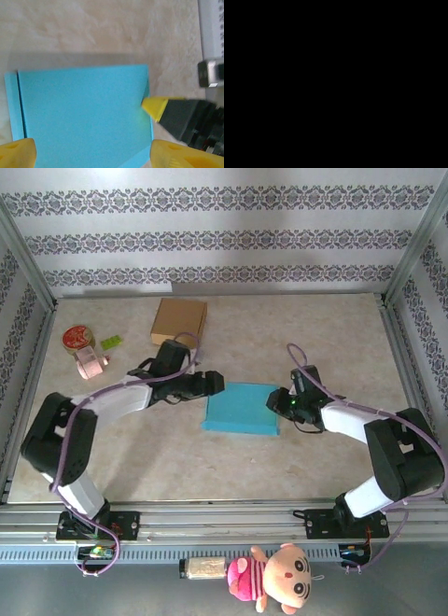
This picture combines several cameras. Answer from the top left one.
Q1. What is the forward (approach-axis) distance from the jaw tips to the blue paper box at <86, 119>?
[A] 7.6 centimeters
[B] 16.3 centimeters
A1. A

